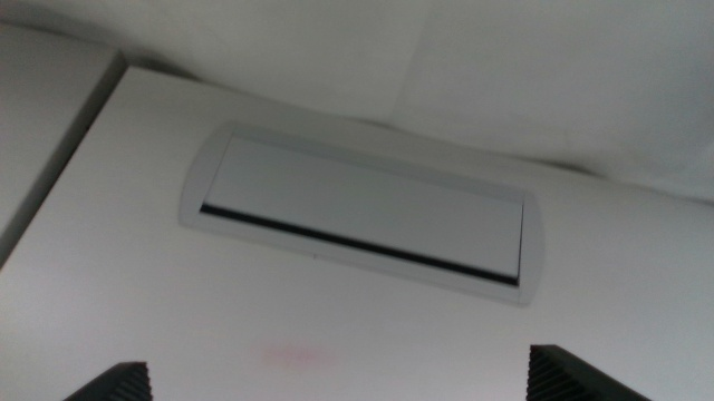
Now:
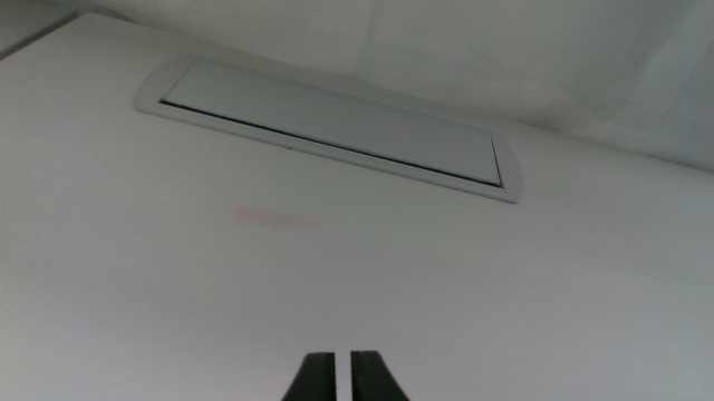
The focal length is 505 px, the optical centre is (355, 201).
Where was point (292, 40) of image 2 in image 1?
[325, 96]
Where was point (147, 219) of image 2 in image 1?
[197, 365]
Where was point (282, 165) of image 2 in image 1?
[308, 281]
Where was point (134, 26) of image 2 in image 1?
[174, 83]
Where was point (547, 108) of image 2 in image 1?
[594, 158]
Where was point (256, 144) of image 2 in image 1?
[285, 255]
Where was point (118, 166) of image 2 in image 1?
[171, 303]
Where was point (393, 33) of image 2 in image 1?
[427, 96]
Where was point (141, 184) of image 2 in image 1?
[190, 323]
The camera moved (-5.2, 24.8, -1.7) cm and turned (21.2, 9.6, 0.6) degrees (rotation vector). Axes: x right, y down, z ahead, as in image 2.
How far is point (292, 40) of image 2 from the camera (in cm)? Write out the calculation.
In image 1: (325, 96)
Lens distortion: small
Without the rotation = (325, 96) rotated by (-21.2, -9.6, -0.6) degrees = (238, 286)
Parallax in y = 286 - 40 = 246 px
Pixels from centre = 286 - 201 = 85 px
Depth = (focal length * move down - pixels from centre * move ahead) / parallax = (505 * 24.8 - 85 * (-1.7)) / 246 = (12524 - (-144.5)) / 246 = 12668.5 / 246 = 51.5 cm
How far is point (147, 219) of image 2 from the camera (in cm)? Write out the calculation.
In image 1: (197, 365)
Lens distortion: small
Without the rotation = (197, 365) rotated by (-21.2, -9.6, -0.6) degrees = (48, 643)
Parallax in y = 643 - 219 = 424 px
Pixels from centre = 643 - 201 = 442 px
Depth = (focal length * move down - pixels from centre * move ahead) / parallax = (505 * 24.8 - 442 * (-1.7)) / 424 = (12524 - (-751.4)) / 424 = 13275.4 / 424 = 31.3 cm
